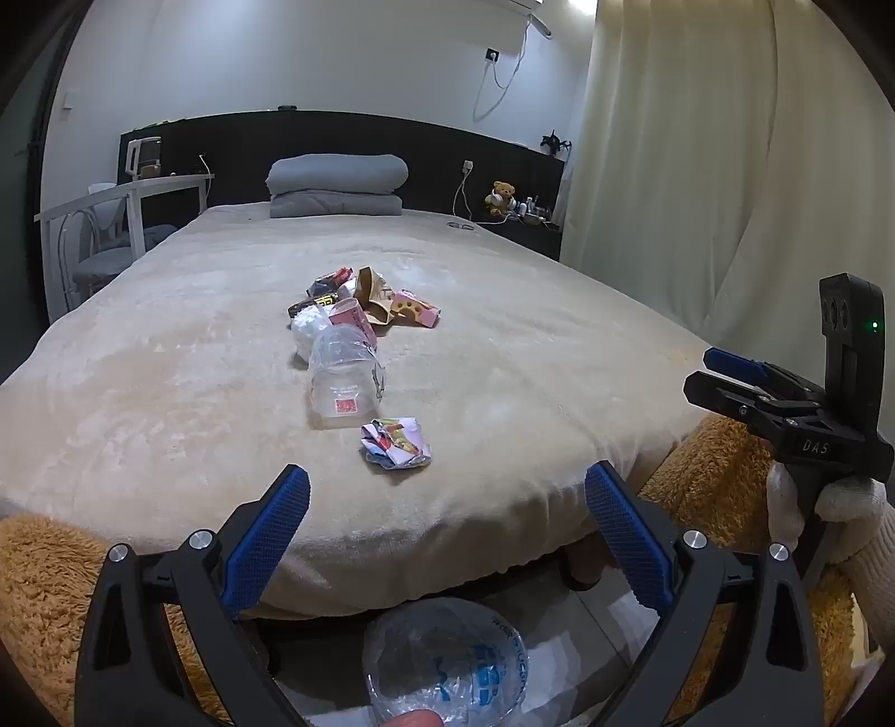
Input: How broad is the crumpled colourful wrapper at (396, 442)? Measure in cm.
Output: That'd be about 5.1 cm.
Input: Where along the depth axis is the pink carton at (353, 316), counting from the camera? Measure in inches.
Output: Around 13.9 in.
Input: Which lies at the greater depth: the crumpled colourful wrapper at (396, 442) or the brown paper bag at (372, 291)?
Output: The brown paper bag lies farther out.
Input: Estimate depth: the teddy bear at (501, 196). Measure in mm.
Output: Roughly 2059 mm.
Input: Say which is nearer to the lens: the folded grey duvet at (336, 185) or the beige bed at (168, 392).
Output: The beige bed sits closer.
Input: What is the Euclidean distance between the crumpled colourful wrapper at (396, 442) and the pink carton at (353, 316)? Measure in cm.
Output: Approximately 15.4 cm.
